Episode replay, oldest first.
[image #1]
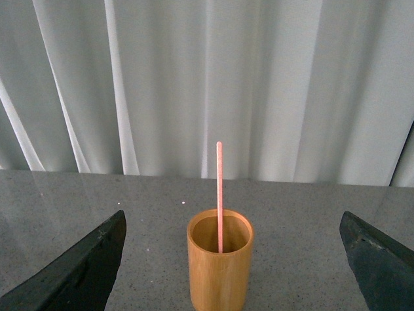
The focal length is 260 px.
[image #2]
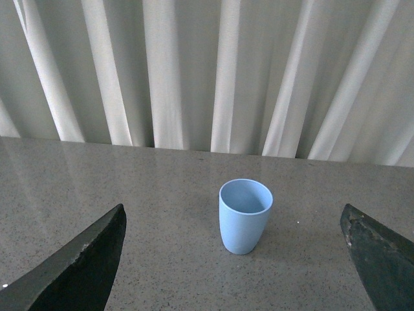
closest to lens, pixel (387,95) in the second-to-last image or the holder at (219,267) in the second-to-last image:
holder at (219,267) in the second-to-last image
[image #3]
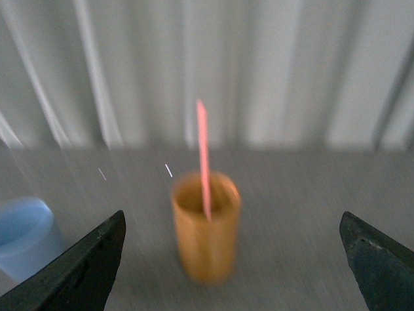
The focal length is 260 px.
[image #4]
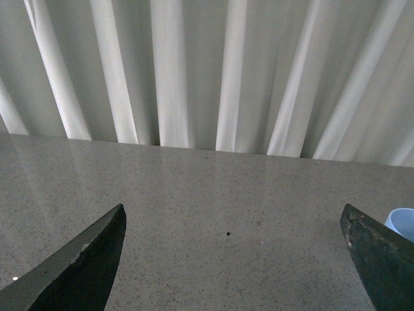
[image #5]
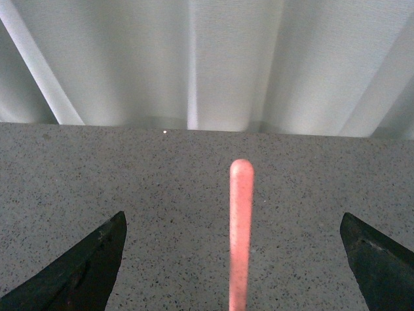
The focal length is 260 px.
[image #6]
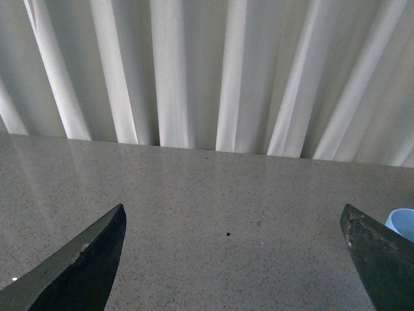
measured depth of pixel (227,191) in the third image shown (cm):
33
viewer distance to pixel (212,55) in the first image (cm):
50
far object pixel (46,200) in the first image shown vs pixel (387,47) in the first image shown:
pixel (46,200) in the first image shown
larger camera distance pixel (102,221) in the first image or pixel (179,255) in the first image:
pixel (102,221) in the first image
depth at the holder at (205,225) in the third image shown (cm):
29
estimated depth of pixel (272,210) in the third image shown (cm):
46
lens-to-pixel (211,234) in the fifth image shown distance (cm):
28
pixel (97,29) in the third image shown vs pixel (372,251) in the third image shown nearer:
pixel (372,251) in the third image shown
